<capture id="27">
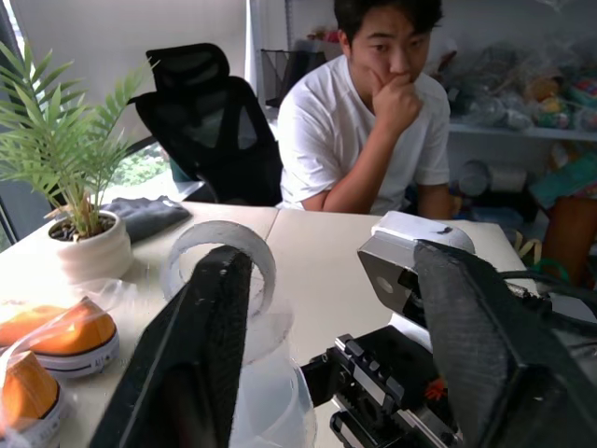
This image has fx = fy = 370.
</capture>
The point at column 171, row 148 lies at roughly 119.1 cm from the camera.
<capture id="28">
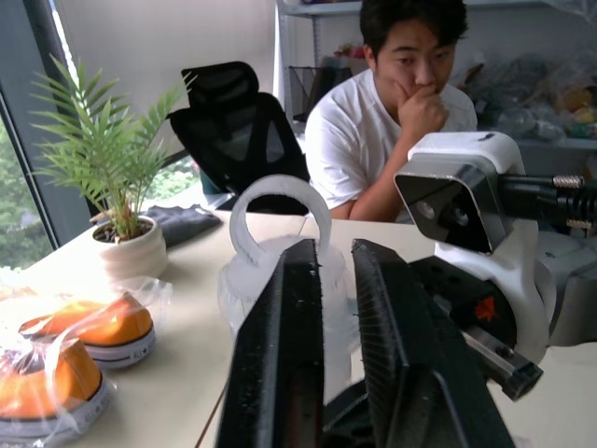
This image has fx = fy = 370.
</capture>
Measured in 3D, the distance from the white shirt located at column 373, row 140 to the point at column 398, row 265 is 81.7 cm.
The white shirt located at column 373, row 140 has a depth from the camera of 85.6 cm.
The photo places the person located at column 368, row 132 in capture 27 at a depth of 84.4 cm.
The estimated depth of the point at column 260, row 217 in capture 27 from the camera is 67.2 cm.
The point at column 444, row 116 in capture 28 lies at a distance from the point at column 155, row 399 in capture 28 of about 70.1 cm.
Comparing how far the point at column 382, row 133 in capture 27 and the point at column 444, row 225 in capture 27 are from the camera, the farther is the point at column 382, row 133 in capture 27.
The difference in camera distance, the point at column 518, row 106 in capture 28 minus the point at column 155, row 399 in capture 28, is 103.5 cm.
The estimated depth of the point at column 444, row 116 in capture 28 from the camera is 74.0 cm.
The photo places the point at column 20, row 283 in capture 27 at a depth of 47.2 cm.
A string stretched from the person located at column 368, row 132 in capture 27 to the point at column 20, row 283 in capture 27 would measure 70.4 cm.
